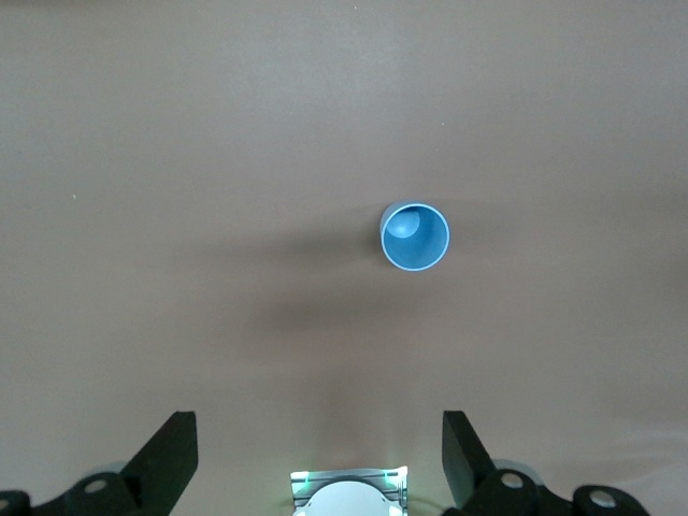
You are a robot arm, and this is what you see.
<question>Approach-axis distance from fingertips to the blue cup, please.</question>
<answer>40.9 centimeters</answer>
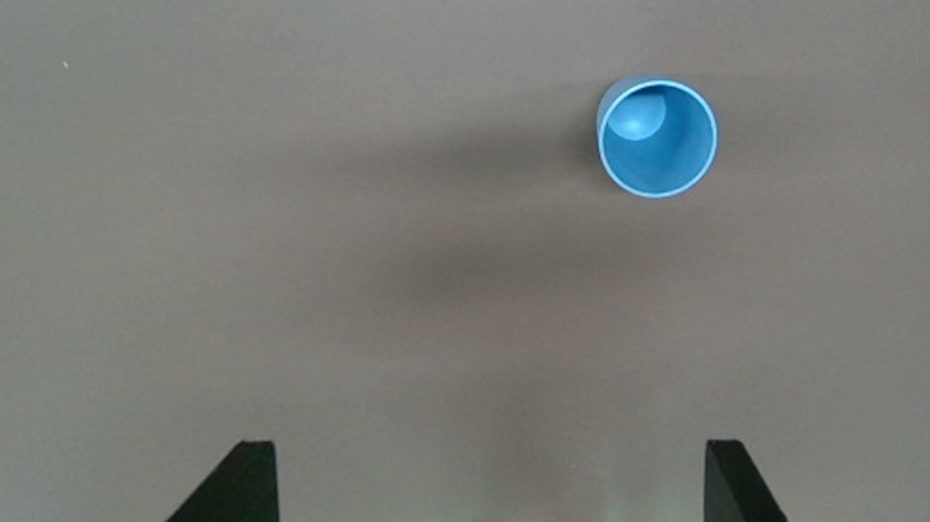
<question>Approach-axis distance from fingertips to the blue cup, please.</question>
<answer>41.0 centimeters</answer>
